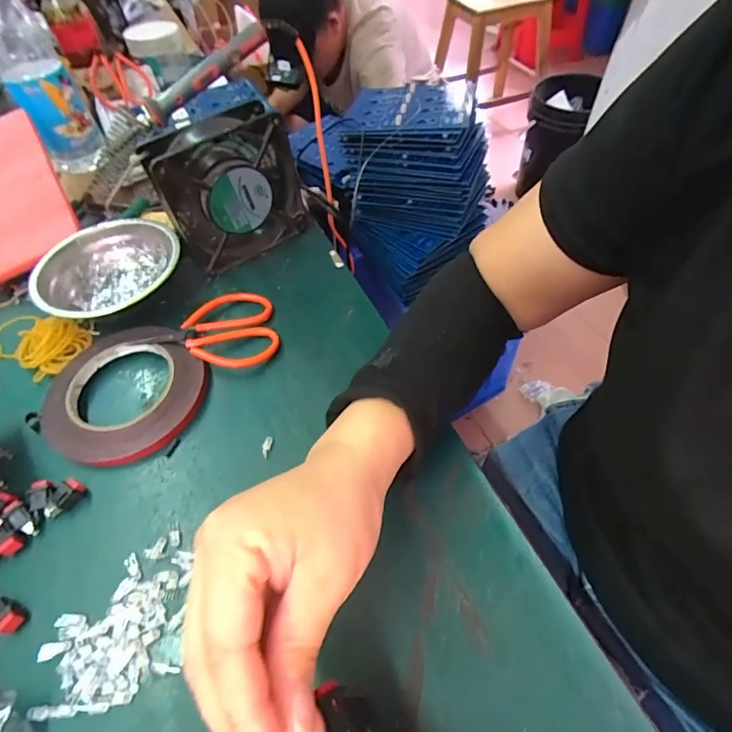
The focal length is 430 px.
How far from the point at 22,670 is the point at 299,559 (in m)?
0.200

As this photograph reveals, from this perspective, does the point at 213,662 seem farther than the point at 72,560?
No

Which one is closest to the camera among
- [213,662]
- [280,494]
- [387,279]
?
[213,662]

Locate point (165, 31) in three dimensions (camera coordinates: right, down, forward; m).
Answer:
(-0.331, -0.554, 0.718)

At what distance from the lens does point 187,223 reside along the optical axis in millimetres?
430

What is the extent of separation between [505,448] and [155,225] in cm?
43.7

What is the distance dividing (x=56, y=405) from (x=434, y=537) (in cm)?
30.1

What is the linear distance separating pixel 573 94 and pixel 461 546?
205.2cm

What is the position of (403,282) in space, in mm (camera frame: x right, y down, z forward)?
(69, -154, 801)

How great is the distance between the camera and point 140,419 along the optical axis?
0.319m

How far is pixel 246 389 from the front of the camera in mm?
352

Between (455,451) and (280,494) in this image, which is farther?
(455,451)

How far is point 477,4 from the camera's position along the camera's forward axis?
7.272 feet

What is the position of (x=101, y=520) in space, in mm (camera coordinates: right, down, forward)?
(-176, 103, 289)

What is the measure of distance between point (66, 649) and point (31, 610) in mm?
38

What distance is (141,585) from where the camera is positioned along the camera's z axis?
26.1cm

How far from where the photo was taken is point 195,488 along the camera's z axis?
29.8 centimetres

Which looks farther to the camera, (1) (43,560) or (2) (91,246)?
(2) (91,246)

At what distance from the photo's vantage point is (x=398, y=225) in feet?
2.502

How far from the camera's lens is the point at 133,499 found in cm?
29.6

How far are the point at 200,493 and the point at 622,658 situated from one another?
1.101 ft

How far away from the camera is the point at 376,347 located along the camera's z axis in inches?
14.48

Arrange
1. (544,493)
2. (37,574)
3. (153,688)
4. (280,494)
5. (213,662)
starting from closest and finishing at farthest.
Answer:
(213,662) → (280,494) → (153,688) → (37,574) → (544,493)
